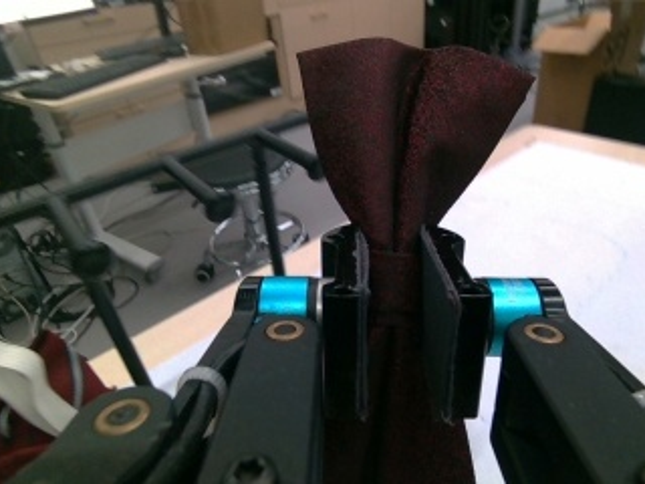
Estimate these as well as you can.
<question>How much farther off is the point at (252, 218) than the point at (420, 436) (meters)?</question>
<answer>Just about 1.31 metres.</answer>
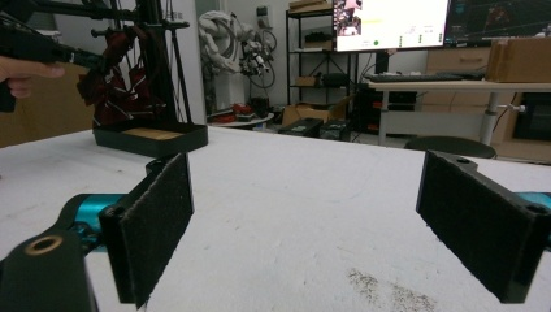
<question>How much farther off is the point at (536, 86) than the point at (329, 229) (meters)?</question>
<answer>Just about 0.93 metres.</answer>
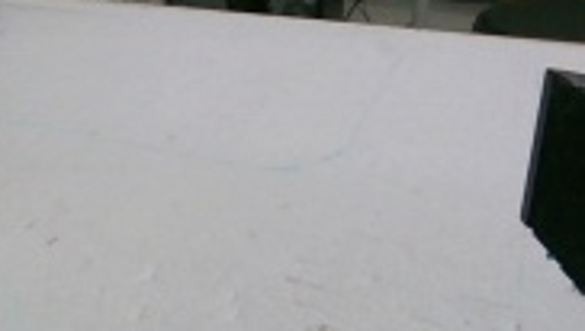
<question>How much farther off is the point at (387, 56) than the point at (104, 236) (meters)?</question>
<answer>Just about 0.17 metres.</answer>
